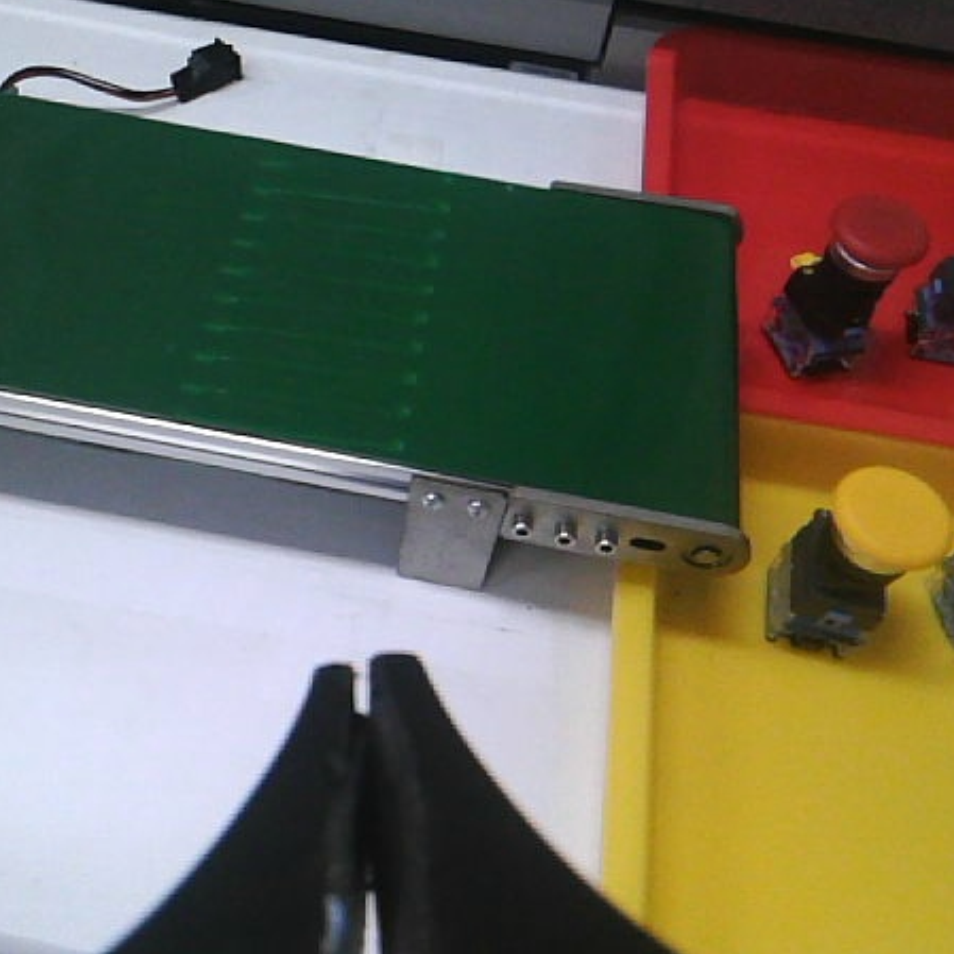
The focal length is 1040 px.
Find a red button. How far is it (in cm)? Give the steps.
Position in the image: (878, 230)
Opposite edges: (833, 233), (927, 233)
Size in the image = 927 − 833 = 94 px
Actual size ≈ 3.5 cm
Distance from the camera = focal length × actual size / size in the image = 1040 × 3.5 / 94 = 38.7 cm
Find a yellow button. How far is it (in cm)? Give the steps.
Position in the image: (891, 521)
Opposite edges: (833, 519), (950, 519)
Size in the image = 950 − 833 = 117 px
Actual size ≈ 3.6 cm
Distance from the camera = focal length × actual size / size in the image = 1040 × 3.6 / 117 = 32.0 cm
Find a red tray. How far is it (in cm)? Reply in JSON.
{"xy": [778, 128], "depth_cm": 56.5}
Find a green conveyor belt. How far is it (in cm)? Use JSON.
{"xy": [434, 321], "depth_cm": 38.7}
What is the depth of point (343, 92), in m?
0.574
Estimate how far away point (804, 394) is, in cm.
46.0
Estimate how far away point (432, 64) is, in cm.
59.0
